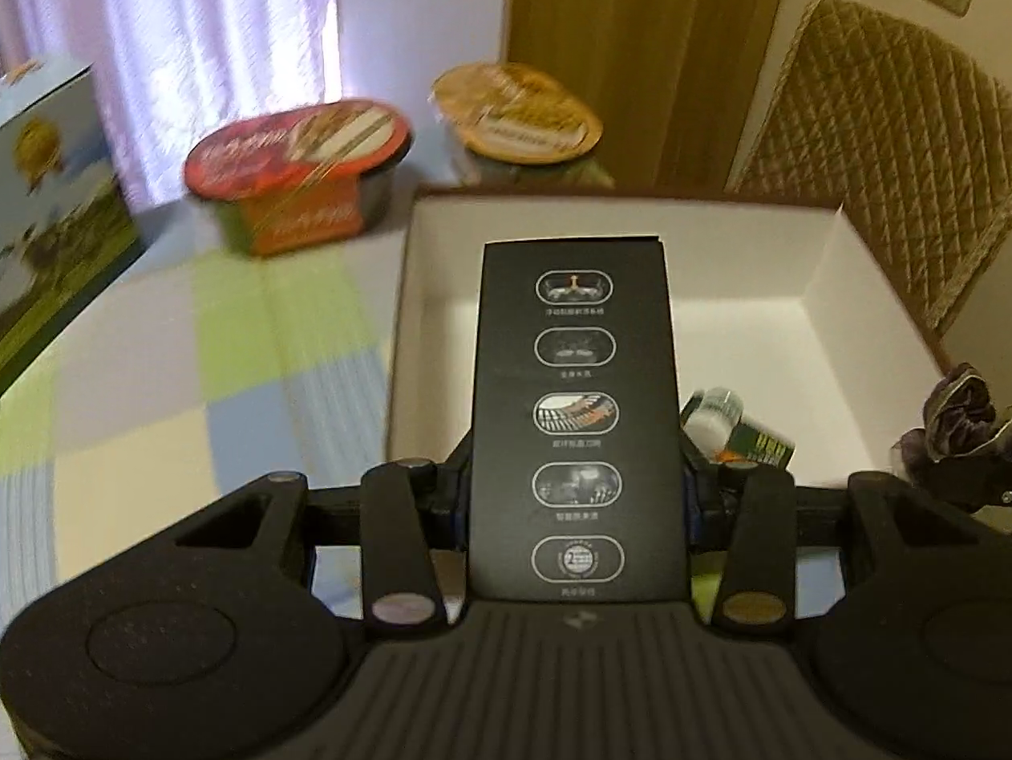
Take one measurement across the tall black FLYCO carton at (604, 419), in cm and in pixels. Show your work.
True size ~ 3.9 cm
Edge pixels: (473, 421), (676, 419)
Size in the image = sqrt((676 - 473)**2 + (421 - 419)**2) = 203 px
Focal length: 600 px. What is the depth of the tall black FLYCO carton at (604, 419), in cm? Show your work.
Depth = focal length * true size / size in the image = 600 * 3.9 / 203 = 11.5 cm
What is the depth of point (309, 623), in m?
0.05
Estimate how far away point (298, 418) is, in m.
0.38
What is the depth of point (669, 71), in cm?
82.5
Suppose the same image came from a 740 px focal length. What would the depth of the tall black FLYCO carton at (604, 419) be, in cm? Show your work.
Depth = focal length * true size / size in the image = 740 * 3.9 / 203 = 14.2 cm
